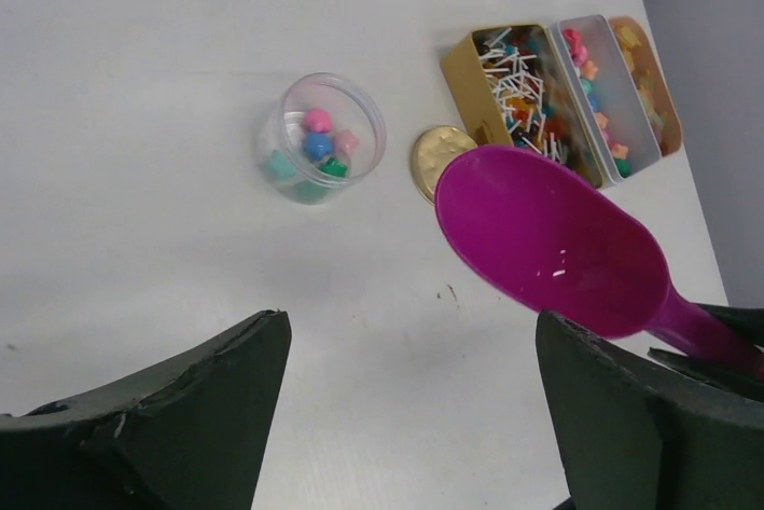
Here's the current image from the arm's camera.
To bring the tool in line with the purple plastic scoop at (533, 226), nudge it right.
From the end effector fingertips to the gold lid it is thirty-two centimetres.
